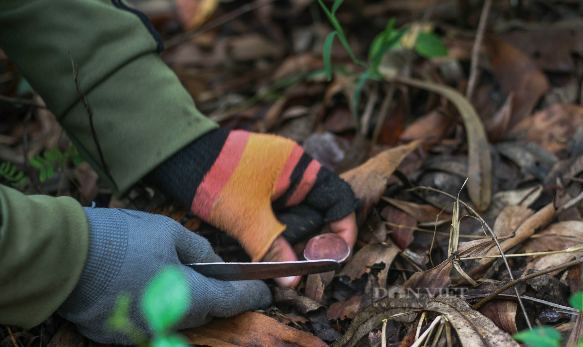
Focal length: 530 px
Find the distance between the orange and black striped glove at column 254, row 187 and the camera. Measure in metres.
0.421 m

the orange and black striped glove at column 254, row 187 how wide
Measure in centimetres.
9.5 cm

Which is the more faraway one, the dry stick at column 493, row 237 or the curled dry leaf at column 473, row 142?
the curled dry leaf

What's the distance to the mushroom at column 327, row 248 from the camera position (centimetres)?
42.3 cm

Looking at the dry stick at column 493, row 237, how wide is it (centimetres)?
0.3 cm

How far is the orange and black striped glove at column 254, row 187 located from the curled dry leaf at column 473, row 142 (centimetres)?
22.7 cm

